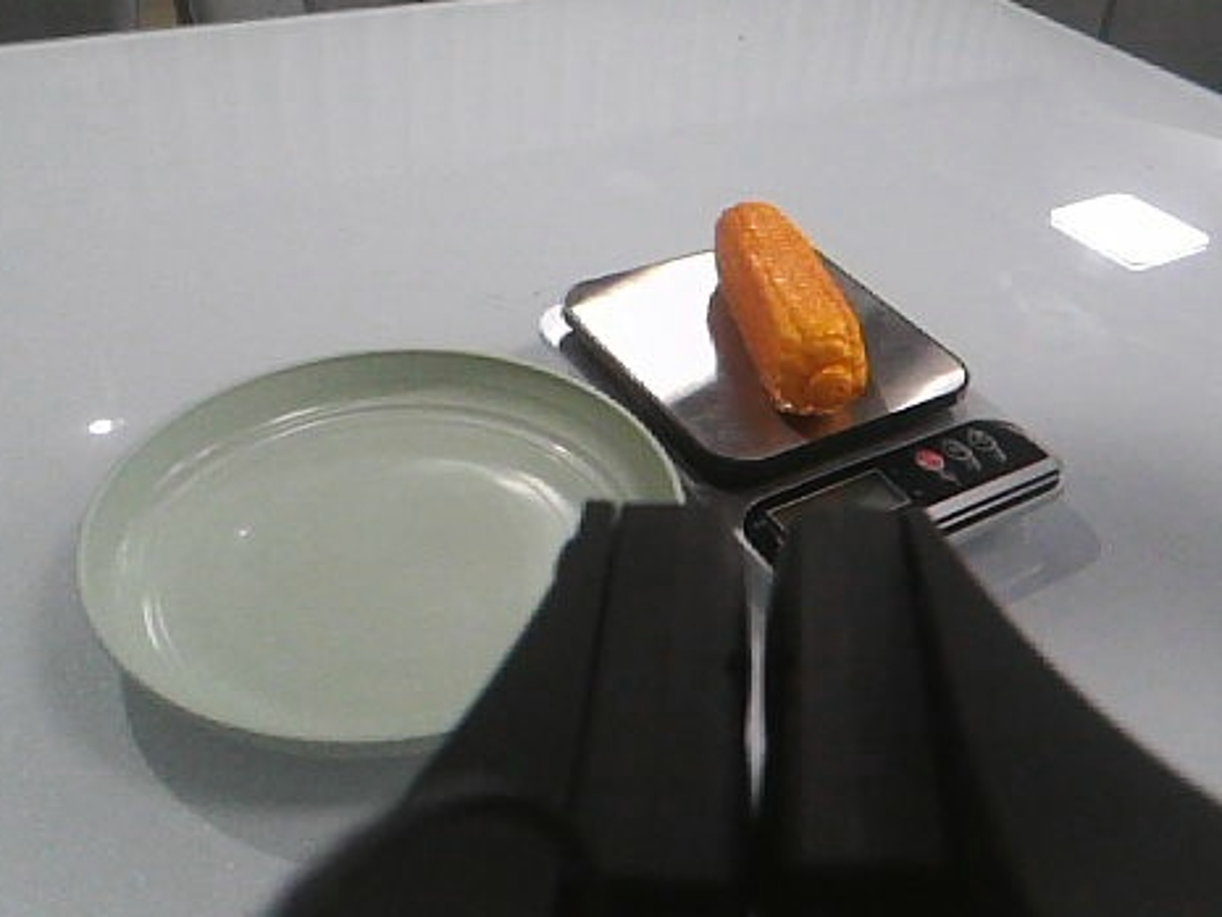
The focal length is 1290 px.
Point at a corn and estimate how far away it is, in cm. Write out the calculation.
Position in the image: (792, 313)
Opposite edges: (740, 329), (838, 284)
Span in the image = √((838 − 740)² + (329 − 284)²) = 108 px
Real span ≈ 4.3 cm
Depth = focal length × real span / span in the image = 1290 × 4.3 / 108 = 51.4 cm
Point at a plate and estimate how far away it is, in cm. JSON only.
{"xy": [319, 558], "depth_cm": 45.0}
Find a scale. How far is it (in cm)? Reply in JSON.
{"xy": [650, 335], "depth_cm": 53.9}
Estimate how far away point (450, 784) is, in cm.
7.5
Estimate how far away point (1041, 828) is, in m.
0.068
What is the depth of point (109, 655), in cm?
41.1
